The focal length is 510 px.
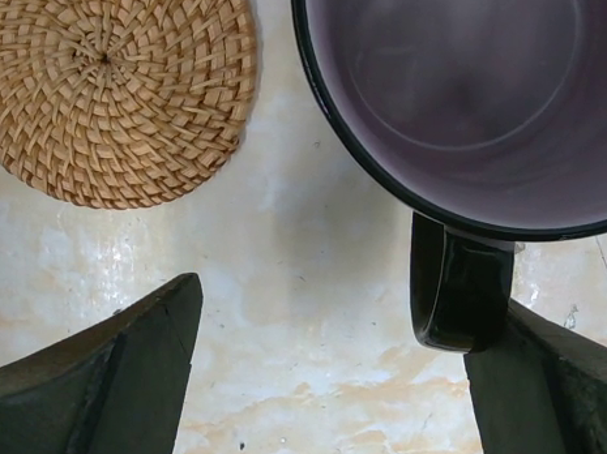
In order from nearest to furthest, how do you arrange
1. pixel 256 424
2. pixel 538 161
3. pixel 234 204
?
pixel 538 161, pixel 234 204, pixel 256 424

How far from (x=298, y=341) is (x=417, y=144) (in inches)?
3.61

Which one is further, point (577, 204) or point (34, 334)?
point (34, 334)

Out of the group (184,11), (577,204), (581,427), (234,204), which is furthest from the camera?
(234,204)

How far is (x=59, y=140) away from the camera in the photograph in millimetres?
182

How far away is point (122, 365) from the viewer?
9.6 cm

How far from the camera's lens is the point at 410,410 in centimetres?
20.7

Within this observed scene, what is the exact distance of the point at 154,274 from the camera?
199mm

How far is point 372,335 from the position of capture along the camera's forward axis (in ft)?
0.65

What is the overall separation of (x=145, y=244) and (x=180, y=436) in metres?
0.09

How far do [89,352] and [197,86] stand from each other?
108 mm

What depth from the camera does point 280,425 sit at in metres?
0.21

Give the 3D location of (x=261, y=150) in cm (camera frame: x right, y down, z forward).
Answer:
(-1.5, -2.7, 18.4)

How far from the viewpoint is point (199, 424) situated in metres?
0.21

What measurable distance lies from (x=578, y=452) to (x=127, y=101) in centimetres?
16.4

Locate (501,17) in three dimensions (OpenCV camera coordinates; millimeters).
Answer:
(60, -63, 150)

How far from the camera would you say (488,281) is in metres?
0.10

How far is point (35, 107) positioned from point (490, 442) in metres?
0.18

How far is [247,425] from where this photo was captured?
8.40 inches

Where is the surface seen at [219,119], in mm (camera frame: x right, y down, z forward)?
(-29, -37, 177)

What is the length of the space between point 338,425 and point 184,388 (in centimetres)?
9.6

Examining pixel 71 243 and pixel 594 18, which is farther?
pixel 71 243
